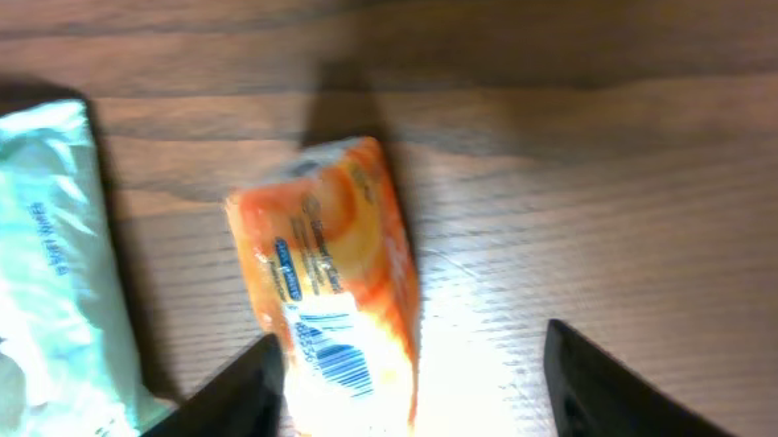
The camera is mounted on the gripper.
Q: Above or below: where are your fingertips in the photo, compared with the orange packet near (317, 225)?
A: below
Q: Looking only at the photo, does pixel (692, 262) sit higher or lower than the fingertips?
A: higher
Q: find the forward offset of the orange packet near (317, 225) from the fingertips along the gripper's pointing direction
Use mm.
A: 6 mm
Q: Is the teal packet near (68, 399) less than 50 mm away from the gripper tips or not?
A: no
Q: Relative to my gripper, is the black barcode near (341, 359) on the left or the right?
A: left
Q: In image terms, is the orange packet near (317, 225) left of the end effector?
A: yes
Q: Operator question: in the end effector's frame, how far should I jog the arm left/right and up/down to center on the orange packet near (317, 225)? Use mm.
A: left: 17 mm, up: 32 mm
